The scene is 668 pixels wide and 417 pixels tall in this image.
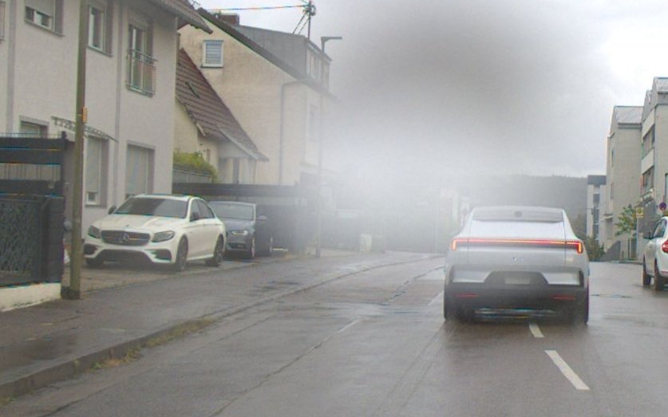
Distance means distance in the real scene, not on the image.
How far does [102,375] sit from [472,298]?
5.69m

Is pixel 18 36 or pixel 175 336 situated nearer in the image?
pixel 175 336

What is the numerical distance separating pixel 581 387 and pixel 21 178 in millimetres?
10168

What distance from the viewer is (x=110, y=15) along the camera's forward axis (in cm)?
3105

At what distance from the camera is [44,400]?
10706mm

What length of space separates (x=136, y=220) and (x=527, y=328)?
38.2 ft

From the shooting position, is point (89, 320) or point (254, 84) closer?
point (89, 320)

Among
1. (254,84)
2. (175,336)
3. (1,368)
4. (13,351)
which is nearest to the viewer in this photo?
(1,368)

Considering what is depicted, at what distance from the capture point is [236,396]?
10.6 metres

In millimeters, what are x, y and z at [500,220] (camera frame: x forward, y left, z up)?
(16860, -2178, -156)

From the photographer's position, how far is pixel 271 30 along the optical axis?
56723 mm

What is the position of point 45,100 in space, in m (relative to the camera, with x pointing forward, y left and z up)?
(27.15, 5.77, 2.08)

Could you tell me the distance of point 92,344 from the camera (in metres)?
13.4

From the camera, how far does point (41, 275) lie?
17633 mm

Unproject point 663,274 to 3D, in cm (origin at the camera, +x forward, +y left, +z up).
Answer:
(2639, -687, -132)

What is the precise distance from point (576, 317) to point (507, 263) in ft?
4.07

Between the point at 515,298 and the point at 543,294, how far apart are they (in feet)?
1.17

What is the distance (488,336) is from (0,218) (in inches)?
294

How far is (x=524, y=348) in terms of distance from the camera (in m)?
14.0

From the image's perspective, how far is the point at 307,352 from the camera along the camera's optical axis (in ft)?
44.9

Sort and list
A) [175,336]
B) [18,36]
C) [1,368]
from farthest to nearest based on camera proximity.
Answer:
[18,36] → [175,336] → [1,368]

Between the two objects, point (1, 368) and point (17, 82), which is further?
point (17, 82)

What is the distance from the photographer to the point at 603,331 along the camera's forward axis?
1571 cm
